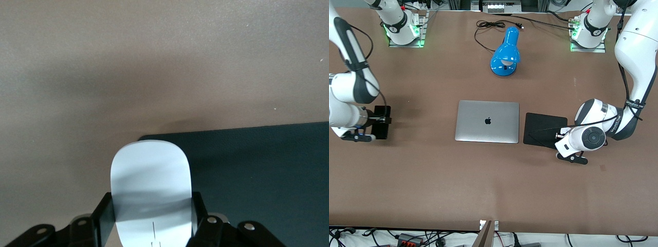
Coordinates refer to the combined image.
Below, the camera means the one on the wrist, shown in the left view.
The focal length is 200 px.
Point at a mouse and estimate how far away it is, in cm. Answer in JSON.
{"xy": [151, 190], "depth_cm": 14.7}
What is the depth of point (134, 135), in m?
0.183
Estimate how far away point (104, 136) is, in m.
0.183
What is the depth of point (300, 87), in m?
0.166
